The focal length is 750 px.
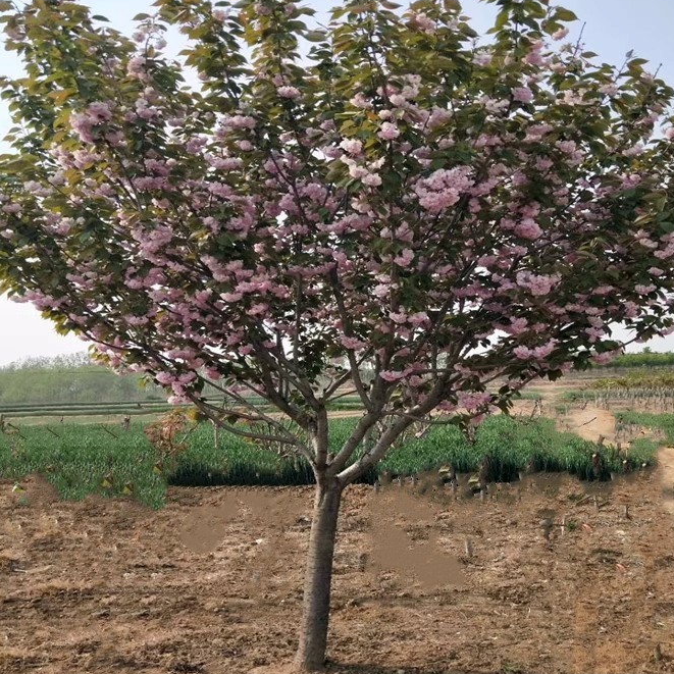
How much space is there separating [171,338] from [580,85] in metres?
4.07

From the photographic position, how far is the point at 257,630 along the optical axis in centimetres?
826

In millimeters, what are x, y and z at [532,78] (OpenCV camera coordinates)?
(1520, -2010, 5733)

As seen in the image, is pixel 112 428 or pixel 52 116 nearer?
pixel 52 116

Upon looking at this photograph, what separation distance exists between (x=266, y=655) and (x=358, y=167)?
5041mm

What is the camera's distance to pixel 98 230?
19.0 feet

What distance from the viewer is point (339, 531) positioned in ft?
41.1

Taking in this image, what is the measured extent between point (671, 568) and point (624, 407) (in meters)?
35.1

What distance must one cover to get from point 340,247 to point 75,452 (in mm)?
13906

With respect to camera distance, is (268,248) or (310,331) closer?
(268,248)

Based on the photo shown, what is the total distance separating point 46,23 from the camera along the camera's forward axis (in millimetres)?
5642

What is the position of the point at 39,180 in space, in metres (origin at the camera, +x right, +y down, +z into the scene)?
(-2.66, -1.39, 6.74)

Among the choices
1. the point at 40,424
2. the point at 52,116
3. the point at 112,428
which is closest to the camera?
the point at 52,116

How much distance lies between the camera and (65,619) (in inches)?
345

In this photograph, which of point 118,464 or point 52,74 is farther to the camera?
point 118,464

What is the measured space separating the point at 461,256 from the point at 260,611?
17.2 ft

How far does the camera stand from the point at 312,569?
717cm

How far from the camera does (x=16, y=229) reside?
6182mm

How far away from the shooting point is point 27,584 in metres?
10.0

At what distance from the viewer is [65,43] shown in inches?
217

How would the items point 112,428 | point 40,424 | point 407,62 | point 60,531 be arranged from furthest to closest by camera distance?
point 40,424 → point 112,428 → point 60,531 → point 407,62

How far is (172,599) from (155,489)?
15.9 feet

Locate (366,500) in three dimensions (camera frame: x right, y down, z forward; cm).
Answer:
(57, 312, 1440)
